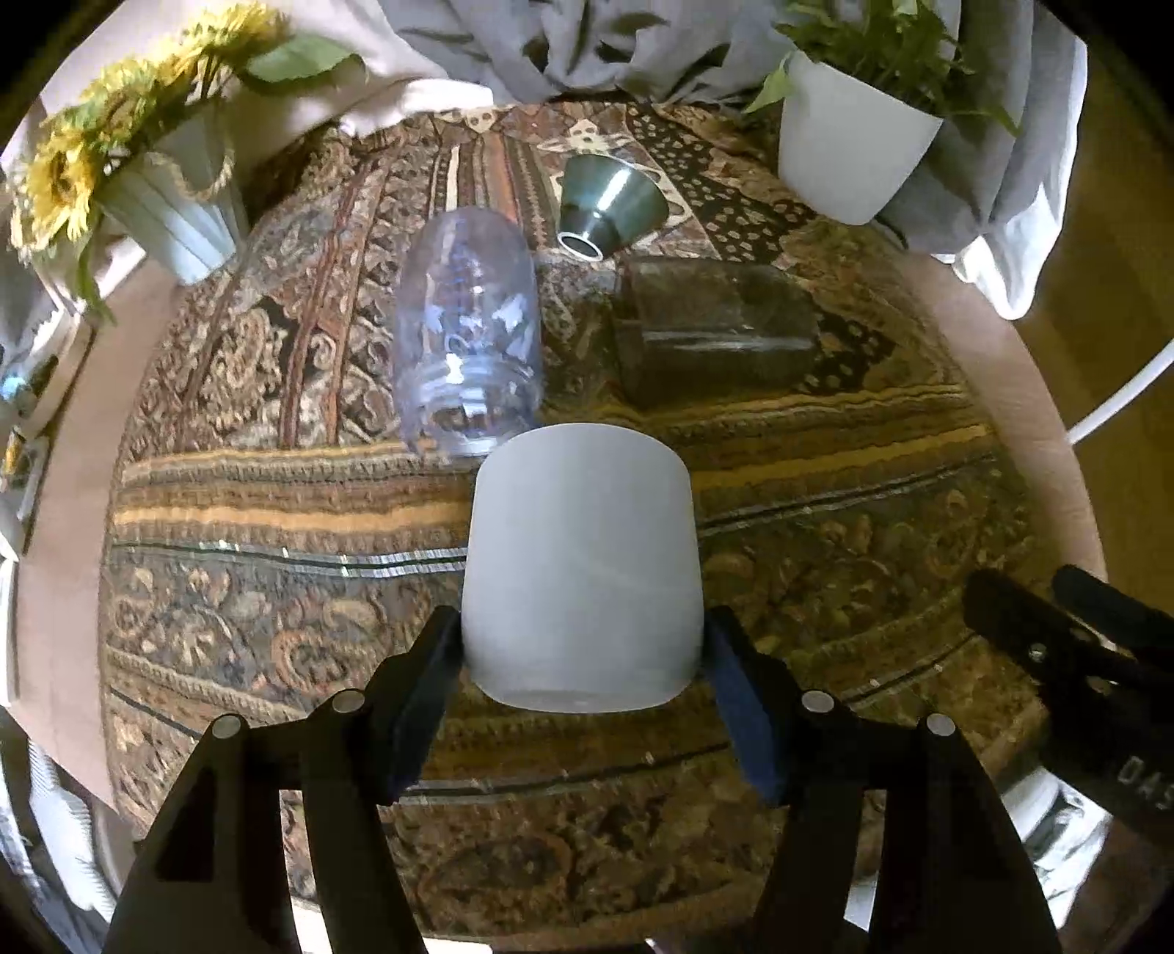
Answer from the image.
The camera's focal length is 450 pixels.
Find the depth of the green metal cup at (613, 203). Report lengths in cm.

18.4

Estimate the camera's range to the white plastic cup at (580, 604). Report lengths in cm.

9.9

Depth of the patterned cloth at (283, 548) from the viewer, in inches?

6.7

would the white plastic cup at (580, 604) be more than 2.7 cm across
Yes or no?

Yes

